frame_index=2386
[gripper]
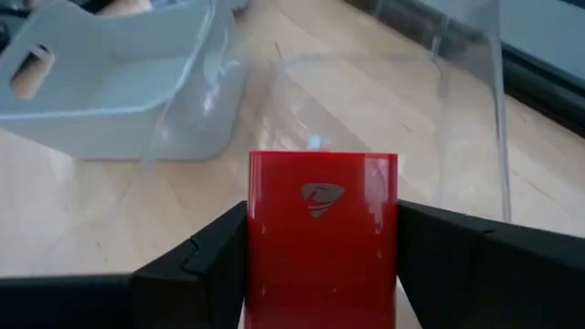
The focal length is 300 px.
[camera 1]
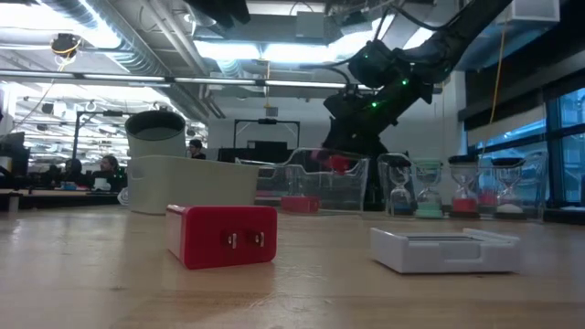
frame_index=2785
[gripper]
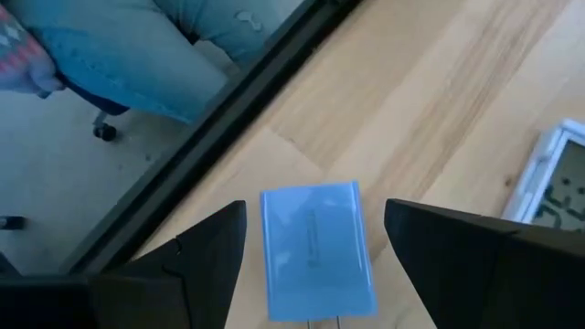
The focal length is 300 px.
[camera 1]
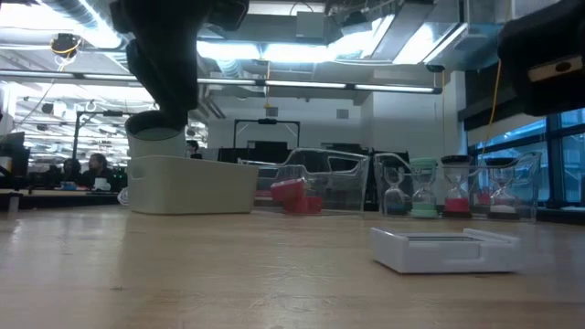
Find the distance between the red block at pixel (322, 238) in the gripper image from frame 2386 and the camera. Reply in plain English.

Looks like 8.2 cm.

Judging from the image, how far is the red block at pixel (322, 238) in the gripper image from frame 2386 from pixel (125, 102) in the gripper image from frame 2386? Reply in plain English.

~30.5 cm

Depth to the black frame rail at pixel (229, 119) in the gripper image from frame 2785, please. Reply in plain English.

Around 16.8 cm.

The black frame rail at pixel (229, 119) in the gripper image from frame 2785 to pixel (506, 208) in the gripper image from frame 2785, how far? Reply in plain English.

I get 15.2 cm.

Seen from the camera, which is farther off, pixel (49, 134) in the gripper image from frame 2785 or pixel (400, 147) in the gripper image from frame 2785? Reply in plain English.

My answer is pixel (49, 134) in the gripper image from frame 2785.

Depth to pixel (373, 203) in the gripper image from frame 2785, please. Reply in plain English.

About 15.5 cm.

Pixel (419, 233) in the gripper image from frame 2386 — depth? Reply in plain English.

The depth is 8.0 cm.

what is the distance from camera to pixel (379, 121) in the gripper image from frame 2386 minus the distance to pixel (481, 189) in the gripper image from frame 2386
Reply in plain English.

It's 4.0 cm farther away.

